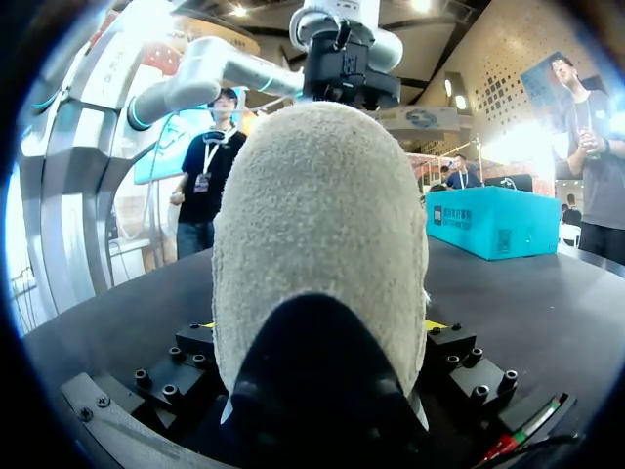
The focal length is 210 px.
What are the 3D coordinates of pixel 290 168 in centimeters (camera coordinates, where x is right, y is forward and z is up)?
(-0.9, 4.9, 1.8)

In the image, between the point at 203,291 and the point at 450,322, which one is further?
the point at 203,291

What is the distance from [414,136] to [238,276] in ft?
23.22

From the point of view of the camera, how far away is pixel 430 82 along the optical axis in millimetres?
4374

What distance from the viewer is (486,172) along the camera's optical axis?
13.841 feet

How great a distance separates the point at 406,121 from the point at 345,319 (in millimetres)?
7073

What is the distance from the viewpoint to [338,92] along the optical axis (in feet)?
0.58

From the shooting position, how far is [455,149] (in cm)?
474.7

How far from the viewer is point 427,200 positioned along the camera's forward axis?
0.61 m

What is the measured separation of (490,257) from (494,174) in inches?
238.76

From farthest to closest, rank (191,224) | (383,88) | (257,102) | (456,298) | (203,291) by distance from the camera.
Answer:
(257,102)
(191,224)
(203,291)
(456,298)
(383,88)

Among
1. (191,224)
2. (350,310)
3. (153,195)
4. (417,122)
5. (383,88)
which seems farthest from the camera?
(417,122)

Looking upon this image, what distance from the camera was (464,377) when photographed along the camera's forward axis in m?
0.05

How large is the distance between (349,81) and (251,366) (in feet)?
0.75

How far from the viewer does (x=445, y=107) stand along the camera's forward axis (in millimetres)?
4342

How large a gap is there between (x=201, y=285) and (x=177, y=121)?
1931mm

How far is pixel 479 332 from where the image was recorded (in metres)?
0.12

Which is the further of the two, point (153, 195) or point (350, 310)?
point (153, 195)

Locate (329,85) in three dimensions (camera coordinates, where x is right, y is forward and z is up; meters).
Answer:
(0.003, 0.169, 0.160)

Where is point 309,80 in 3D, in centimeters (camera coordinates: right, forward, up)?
(-1.8, 16.8, 16.8)

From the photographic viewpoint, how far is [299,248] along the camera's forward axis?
47 mm

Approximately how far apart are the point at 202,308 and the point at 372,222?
0.696 ft

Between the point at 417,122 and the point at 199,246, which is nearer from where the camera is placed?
the point at 199,246
